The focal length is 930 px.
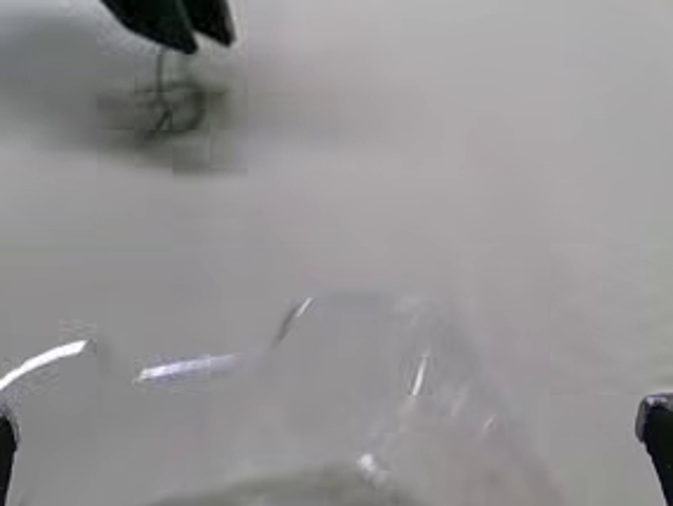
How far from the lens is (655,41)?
1.668ft

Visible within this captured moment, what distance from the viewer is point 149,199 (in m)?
0.40

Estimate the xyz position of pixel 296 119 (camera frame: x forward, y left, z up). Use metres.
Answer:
(0.443, 0.020, 0.061)

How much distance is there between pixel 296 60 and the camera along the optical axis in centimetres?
47.3

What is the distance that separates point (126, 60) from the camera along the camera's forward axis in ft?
1.51

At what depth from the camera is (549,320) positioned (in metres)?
0.37

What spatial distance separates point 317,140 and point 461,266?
9.5 centimetres

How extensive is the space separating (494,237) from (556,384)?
77 millimetres

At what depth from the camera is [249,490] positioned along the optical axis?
0.30 metres

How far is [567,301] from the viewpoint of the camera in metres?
0.38

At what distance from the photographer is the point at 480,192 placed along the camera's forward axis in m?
0.42

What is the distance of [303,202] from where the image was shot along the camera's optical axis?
405mm

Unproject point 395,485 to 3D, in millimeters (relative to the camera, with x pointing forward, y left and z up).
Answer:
(308, -20, -78)

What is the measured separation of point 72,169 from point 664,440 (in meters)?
0.35

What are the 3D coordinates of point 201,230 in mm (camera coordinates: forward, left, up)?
(387, 57, 9)

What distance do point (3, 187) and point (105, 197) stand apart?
4.5 cm
